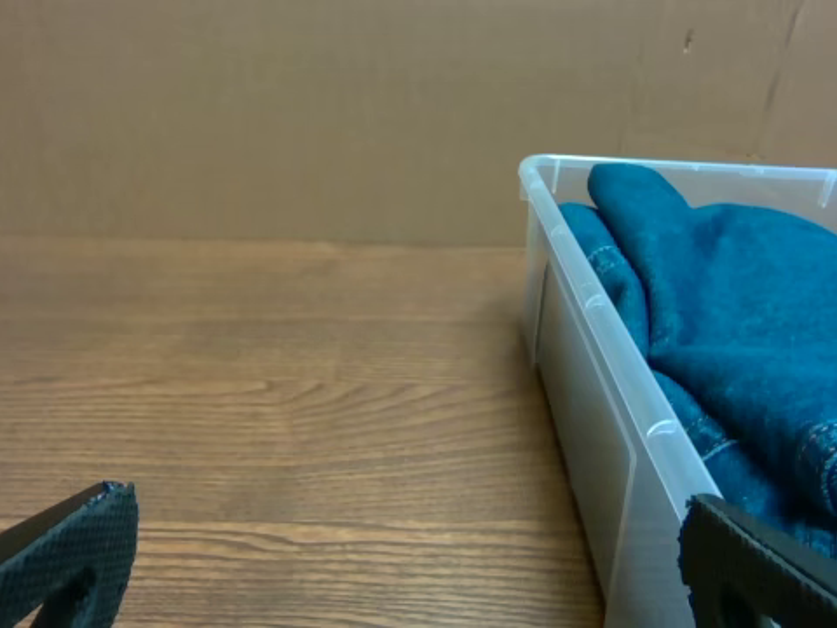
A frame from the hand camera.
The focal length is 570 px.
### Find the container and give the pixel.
x=597, y=351

